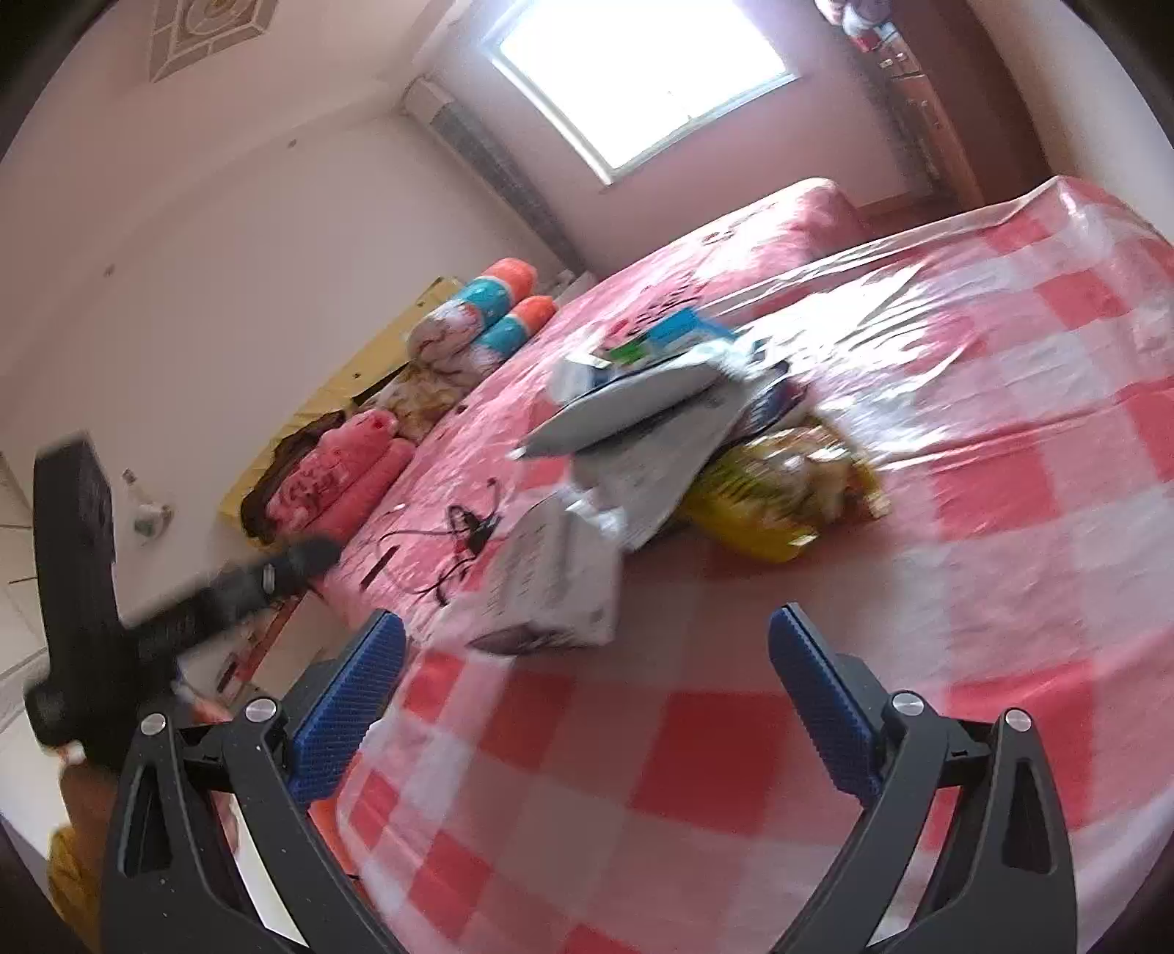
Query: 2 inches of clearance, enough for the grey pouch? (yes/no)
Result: Yes.
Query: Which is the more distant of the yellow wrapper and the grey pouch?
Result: grey pouch
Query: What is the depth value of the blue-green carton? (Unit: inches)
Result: 10.5
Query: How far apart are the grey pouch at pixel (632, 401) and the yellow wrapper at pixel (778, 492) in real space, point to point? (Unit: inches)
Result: 3.3
